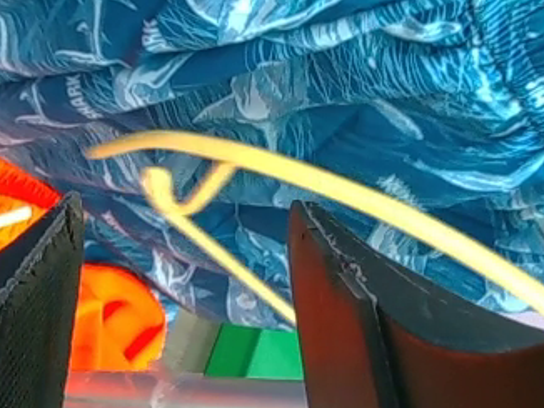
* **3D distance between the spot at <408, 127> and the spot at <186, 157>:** 113 millimeters
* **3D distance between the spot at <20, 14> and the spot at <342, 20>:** 121 millimeters
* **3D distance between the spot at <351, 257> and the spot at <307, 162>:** 171 millimeters
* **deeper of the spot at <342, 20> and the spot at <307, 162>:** the spot at <307, 162>
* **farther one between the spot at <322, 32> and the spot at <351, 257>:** the spot at <322, 32>
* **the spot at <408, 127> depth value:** 250 millimeters
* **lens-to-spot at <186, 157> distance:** 314 millimeters
